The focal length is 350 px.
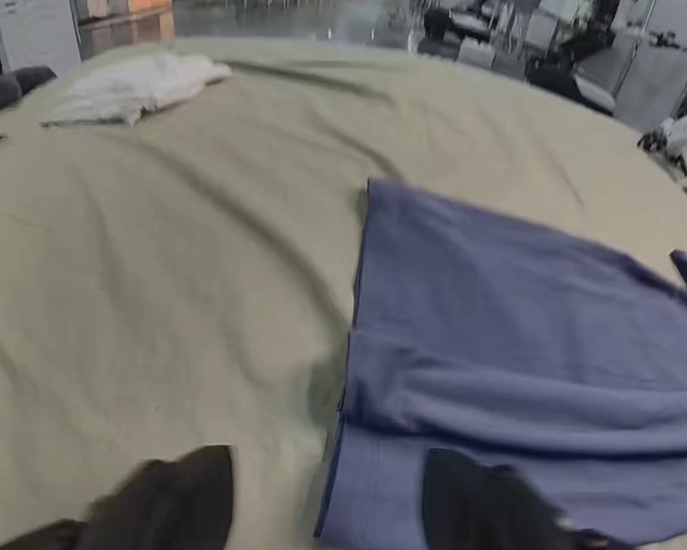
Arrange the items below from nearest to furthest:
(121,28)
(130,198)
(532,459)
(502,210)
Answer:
(532,459) → (130,198) → (502,210) → (121,28)

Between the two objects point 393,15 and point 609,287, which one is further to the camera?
point 393,15

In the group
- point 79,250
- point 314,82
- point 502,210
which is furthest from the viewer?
point 314,82

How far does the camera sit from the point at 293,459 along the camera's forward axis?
16.0cm

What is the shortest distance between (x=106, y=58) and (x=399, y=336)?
3.320 ft

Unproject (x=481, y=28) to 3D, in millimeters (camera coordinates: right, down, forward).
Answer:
(1391, -2504, 2800)

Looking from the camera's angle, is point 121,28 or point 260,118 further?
point 121,28

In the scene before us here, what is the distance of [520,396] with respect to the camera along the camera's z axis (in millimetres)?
188

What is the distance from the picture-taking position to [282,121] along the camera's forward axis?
15.26 inches

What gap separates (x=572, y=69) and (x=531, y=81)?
0.346 metres

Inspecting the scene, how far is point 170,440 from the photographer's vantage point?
0.511 ft

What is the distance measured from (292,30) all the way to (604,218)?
143.04 inches

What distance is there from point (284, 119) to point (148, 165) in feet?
0.550

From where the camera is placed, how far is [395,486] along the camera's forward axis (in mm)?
155

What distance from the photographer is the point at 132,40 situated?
2.906 metres

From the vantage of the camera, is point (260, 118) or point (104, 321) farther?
point (260, 118)

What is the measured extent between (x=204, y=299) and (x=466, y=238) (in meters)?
0.210

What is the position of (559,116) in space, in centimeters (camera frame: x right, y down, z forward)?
(45.5, -34.4, 60.5)

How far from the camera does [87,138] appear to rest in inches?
13.93

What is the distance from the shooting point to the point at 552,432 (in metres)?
0.175

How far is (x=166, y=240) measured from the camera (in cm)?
24.6

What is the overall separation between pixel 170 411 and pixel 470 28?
389.1 cm

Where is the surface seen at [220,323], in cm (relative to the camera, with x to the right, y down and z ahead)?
(-7.6, 2.9, 20.6)
